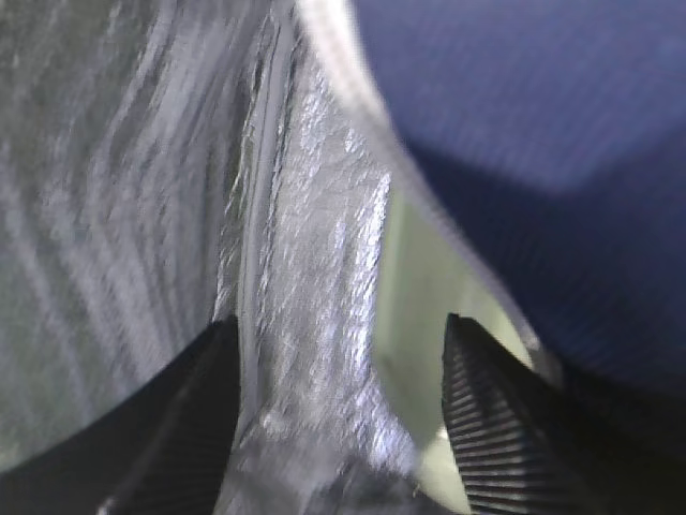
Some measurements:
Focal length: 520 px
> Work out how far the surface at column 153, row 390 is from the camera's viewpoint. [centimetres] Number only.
8.6
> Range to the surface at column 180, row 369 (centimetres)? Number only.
9.1
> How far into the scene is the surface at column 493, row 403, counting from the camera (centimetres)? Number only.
8.7
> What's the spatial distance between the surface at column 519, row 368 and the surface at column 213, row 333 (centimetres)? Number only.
5.8
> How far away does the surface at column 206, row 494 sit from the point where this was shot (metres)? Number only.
0.093
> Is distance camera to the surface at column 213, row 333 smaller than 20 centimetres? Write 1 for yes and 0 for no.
1
